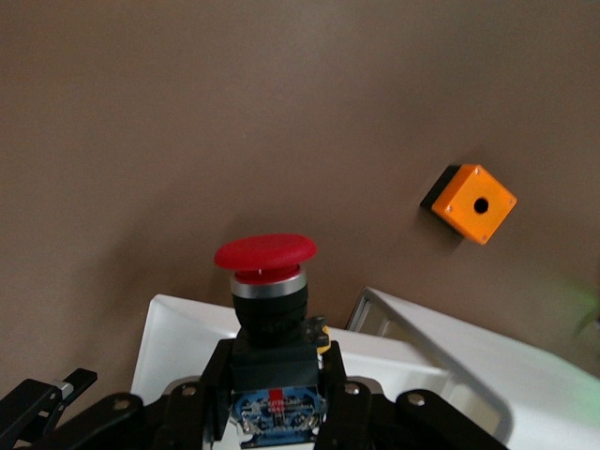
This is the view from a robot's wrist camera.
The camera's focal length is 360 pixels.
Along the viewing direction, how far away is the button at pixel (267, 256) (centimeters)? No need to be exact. Estimated at 14cm.
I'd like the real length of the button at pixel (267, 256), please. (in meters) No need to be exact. It comes to about 0.04m.
